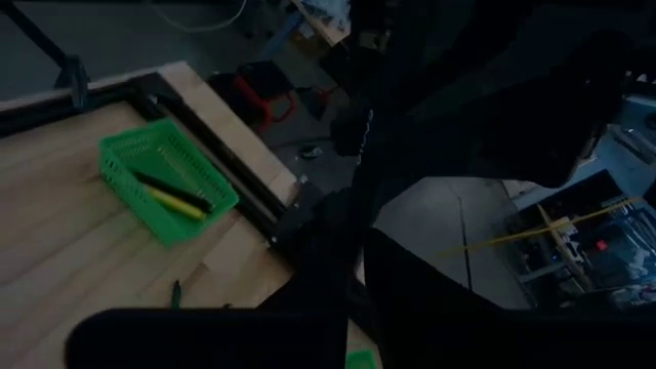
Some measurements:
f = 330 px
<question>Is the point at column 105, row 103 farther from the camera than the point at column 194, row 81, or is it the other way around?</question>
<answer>the point at column 194, row 81</answer>
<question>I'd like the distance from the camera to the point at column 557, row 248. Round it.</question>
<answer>378 cm</answer>
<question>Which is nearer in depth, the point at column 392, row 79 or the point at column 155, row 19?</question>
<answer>the point at column 392, row 79</answer>
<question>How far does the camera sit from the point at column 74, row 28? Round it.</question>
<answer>157 cm</answer>
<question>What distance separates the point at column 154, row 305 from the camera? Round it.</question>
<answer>38 cm</answer>
